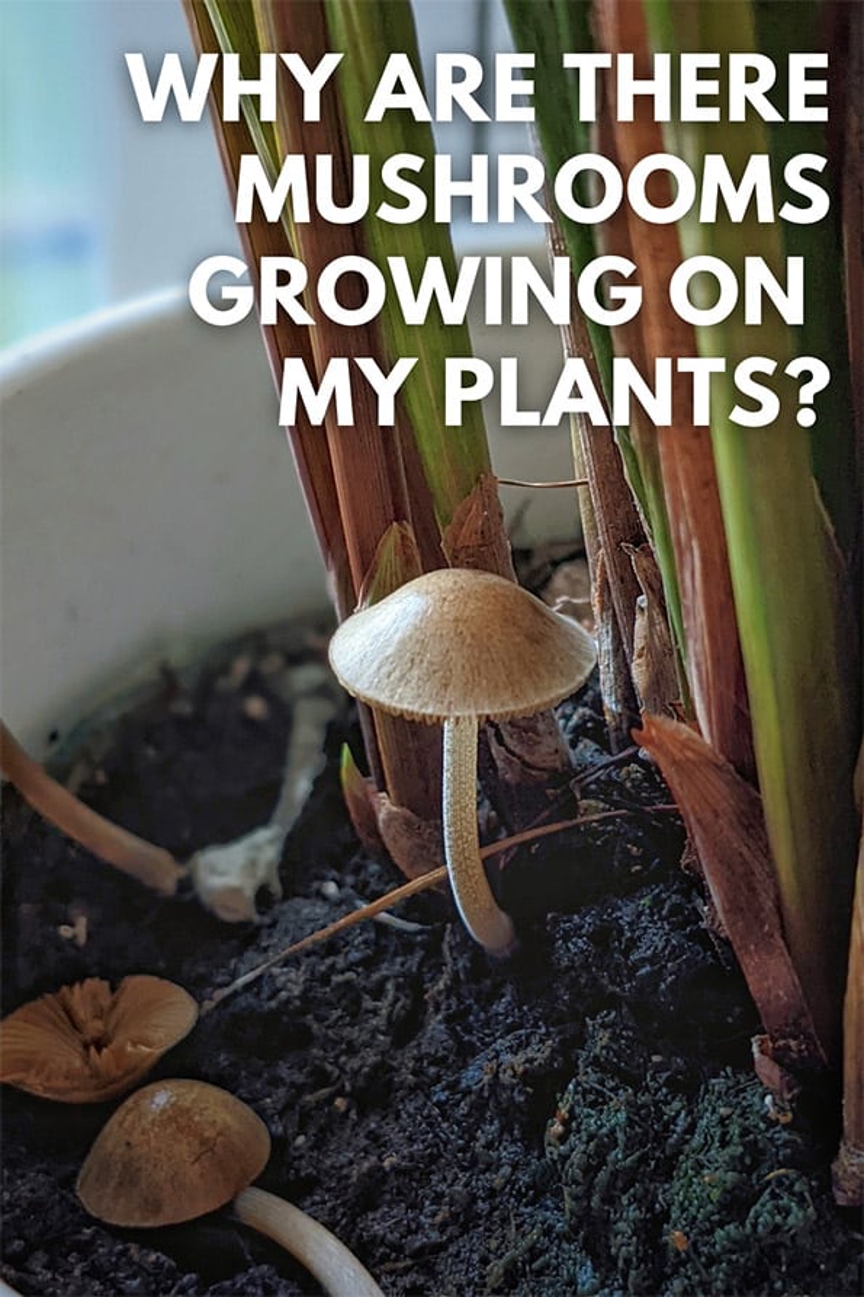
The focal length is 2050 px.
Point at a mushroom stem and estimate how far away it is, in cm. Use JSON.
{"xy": [468, 841], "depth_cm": 22.5}
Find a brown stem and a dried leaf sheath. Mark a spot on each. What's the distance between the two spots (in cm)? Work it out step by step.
Brown stem: pixel (405, 892), depth ≈ 23.8 cm
Dried leaf sheath: pixel (736, 880), depth ≈ 20.3 cm
Gap across the image ≈ 3.4 cm
Depth gap = 23.8 - 20.3 = 3.5 cm
Distance = √(gap across the image² + depth gap²) = √(3.4² + 3.5²) = 4.9 cm
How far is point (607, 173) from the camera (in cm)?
18.9
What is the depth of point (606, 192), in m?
0.189
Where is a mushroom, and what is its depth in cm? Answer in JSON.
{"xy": [463, 687], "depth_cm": 20.3}
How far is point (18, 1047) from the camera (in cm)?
25.8
